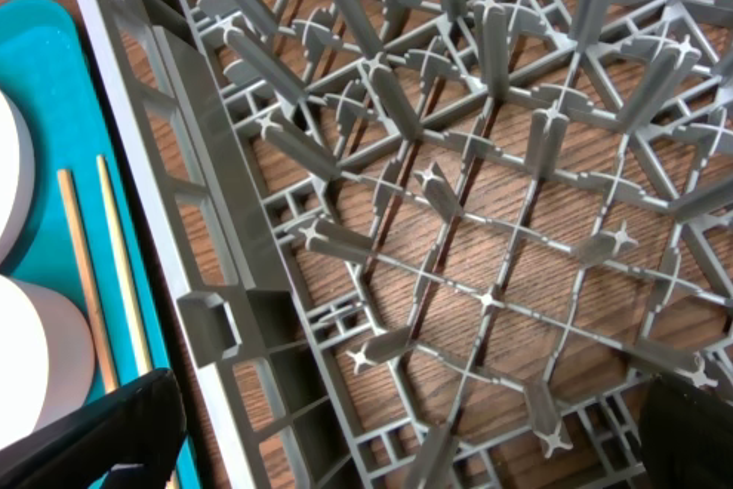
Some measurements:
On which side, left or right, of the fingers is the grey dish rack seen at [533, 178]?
right
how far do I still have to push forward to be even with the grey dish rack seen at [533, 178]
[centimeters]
16.9
